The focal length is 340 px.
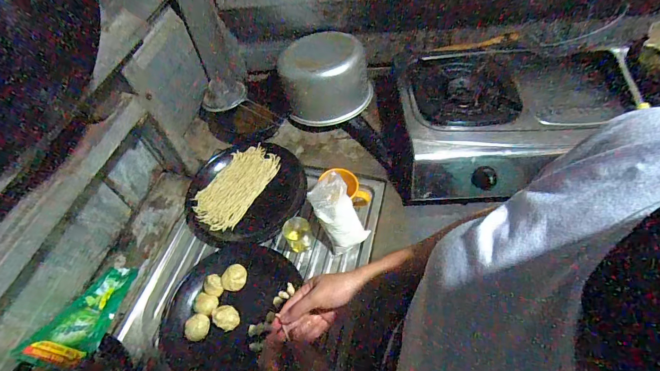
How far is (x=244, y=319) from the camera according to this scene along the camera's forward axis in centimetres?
59.6

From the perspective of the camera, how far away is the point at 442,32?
637 mm

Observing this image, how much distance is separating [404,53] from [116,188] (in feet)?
2.104

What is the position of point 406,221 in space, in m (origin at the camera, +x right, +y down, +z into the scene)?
(0.161, 0.076, 0.708)

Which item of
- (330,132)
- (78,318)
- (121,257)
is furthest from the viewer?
(330,132)

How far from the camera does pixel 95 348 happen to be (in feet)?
1.806

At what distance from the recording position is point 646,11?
1.962ft

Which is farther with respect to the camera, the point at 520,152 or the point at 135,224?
the point at 135,224

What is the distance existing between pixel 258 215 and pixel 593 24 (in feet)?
2.398

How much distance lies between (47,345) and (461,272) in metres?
0.645

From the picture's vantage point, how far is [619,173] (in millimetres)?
214

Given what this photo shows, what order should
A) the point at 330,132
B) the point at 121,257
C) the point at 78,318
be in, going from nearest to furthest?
the point at 78,318
the point at 121,257
the point at 330,132

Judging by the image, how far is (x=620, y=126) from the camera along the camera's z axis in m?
0.235

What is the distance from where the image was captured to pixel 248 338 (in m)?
0.574

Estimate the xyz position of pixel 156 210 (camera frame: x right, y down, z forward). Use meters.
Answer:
(-0.376, 0.054, 0.730)

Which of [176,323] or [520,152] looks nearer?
[176,323]

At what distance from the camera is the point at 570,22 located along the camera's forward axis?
1.903 feet

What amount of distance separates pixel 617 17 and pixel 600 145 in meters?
0.556

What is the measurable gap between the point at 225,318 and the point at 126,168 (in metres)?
0.360

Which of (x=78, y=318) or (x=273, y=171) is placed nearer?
(x=78, y=318)

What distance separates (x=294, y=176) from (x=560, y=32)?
58.2cm

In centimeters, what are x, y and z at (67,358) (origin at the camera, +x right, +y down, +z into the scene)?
(-42.2, 27.9, 53.9)

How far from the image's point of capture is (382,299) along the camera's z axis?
1.405 feet
